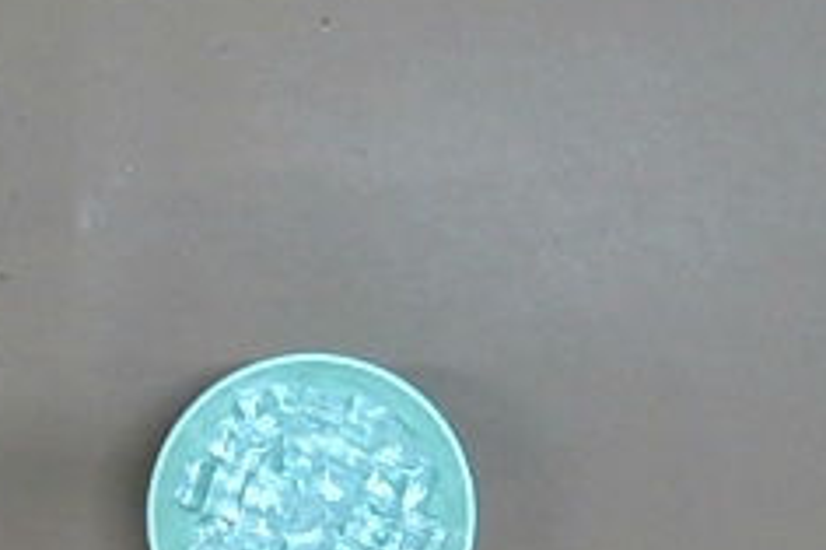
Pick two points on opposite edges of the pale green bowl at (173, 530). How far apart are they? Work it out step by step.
Physical span ≈ 13.8 cm
Edges: (148, 516), (477, 516)
Span in the image = 477 - 148 = 329 px
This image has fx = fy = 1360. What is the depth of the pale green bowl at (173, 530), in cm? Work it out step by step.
Distance from the camera = focal length × physical span / span in the image = 1360 × 13.8 / 329 = 57.0 cm
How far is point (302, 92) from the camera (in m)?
0.587
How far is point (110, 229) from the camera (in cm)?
58.9
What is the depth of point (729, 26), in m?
0.595
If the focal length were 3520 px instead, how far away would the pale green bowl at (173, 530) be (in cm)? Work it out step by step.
Distance from the camera = focal length × physical span / span in the image = 3520 × 13.8 / 329 = 147.6 cm
